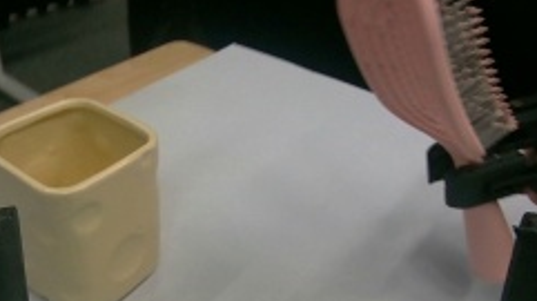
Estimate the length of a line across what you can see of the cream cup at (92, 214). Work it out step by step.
Actual size: about 13.1 cm
Opposite edges: (47, 107), (127, 296)
Size in pixels = sqrt((127 - 47)^2 + (296 - 107)^2) = 205 px
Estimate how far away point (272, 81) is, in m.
0.592
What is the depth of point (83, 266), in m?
0.276
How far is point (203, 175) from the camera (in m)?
0.443
